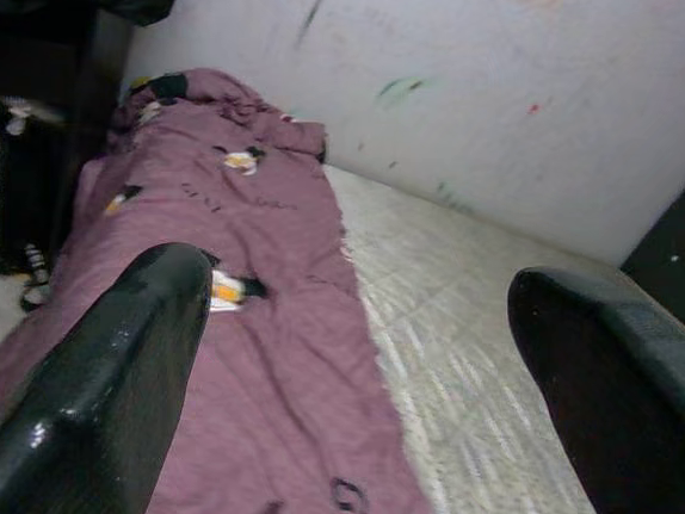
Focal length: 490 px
the depth at the surface at [415, 79] (centimetres)?
137.8 centimeters.
I'd like the distance from the camera to the surface at [159, 249]. Measure in centimetres.
9.3 centimeters.
Let me know the depth of the surface at [281, 302]. Measure in centimetres.
72.1 centimeters.
